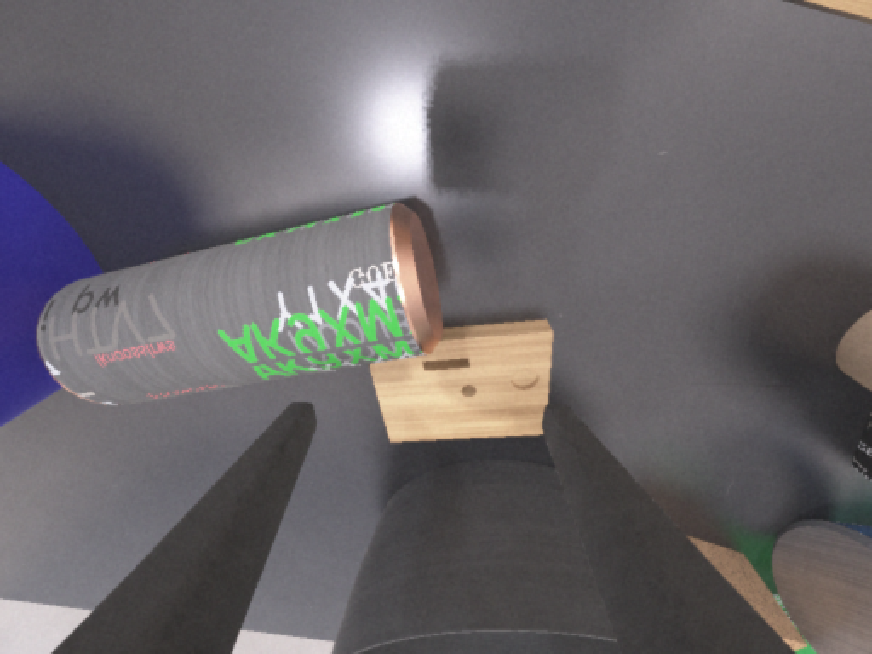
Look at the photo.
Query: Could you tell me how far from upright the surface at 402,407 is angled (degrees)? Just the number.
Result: 90
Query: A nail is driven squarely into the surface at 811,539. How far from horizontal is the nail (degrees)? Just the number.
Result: 0
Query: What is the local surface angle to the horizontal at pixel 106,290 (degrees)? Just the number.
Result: 62
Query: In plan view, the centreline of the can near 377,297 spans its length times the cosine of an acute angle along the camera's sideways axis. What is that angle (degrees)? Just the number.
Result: 13
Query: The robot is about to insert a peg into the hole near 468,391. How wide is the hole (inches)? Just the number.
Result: 0.3
